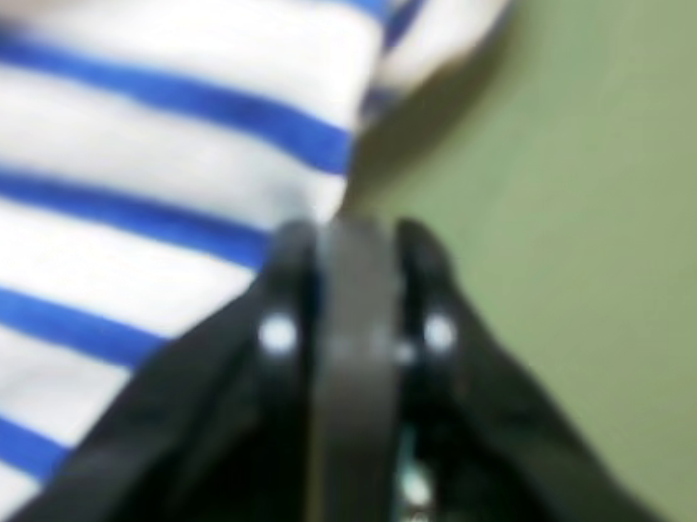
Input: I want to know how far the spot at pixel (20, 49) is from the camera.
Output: 126 millimetres
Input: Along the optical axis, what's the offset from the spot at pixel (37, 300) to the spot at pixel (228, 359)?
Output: -29 millimetres
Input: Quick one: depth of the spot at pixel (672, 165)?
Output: 138 millimetres
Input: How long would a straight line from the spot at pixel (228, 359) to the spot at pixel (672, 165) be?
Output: 81 millimetres
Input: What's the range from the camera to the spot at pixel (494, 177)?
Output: 136 millimetres
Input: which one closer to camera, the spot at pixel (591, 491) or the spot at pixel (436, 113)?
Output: the spot at pixel (591, 491)
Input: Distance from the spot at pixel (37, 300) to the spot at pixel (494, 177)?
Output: 67 millimetres
